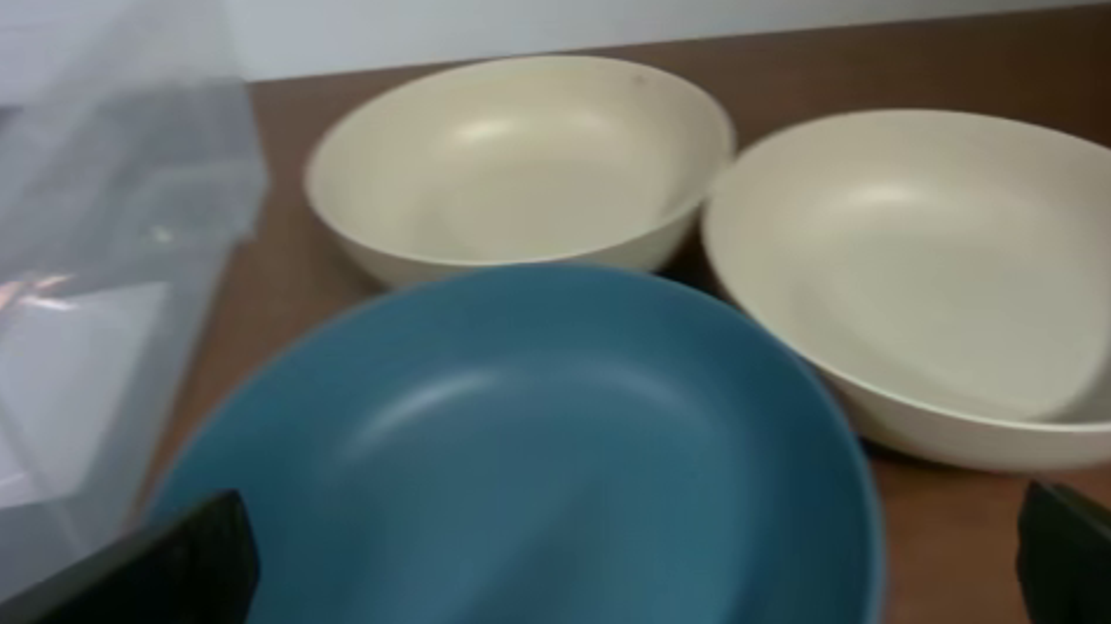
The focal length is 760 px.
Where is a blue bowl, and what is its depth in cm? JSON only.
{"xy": [542, 460], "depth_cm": 26.6}
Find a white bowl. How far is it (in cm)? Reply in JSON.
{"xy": [1027, 301], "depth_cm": 33.3}
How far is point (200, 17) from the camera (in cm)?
34.4
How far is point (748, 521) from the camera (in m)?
0.239
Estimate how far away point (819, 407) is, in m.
0.229
